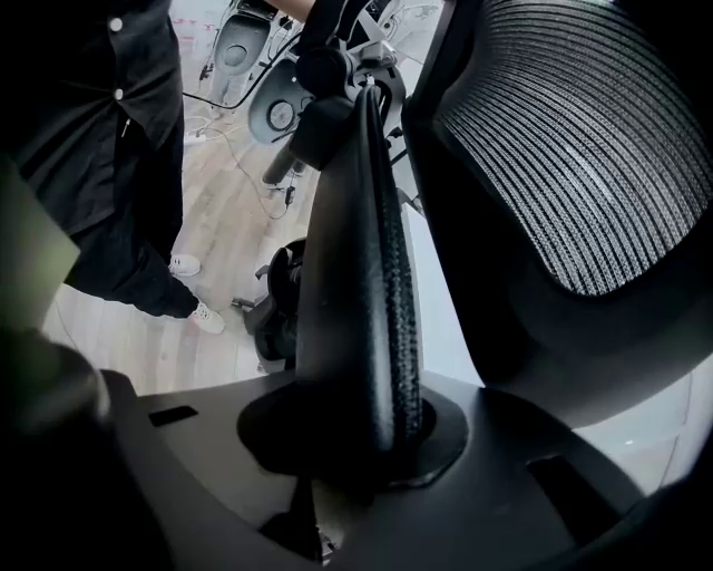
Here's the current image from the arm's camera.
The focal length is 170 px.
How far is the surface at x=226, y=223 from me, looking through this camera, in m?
0.77 metres
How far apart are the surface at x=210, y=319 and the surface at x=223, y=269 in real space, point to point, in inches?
10 inches
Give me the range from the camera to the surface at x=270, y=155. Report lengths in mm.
1033 millimetres
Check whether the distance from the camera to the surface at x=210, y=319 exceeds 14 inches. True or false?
True
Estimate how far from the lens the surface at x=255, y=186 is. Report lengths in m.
0.92 metres
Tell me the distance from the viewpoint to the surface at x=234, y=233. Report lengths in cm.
79 centimetres
